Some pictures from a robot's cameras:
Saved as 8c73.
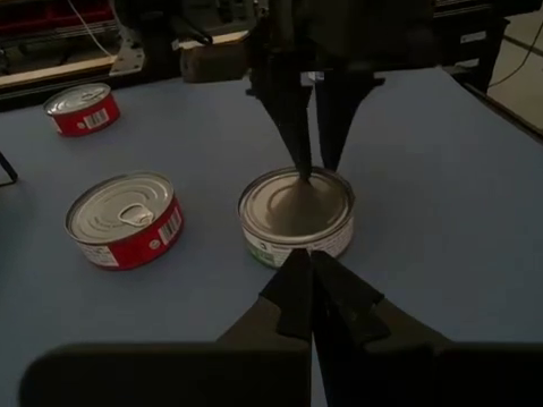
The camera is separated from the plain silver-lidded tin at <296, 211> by 0.25 m.
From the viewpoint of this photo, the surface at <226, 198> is 0.34 m away.
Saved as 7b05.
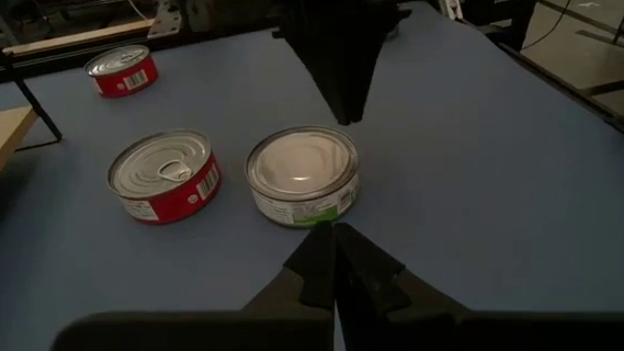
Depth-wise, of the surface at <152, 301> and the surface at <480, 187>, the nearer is the surface at <152, 301>.
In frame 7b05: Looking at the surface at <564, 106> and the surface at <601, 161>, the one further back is the surface at <564, 106>.
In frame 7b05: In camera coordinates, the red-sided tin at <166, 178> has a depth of 0.28 m.
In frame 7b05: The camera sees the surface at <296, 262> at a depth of 0.08 m.
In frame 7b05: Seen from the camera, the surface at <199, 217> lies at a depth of 0.29 m.
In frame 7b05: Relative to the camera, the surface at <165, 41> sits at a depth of 0.55 m.
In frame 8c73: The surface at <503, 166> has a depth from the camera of 0.32 m.
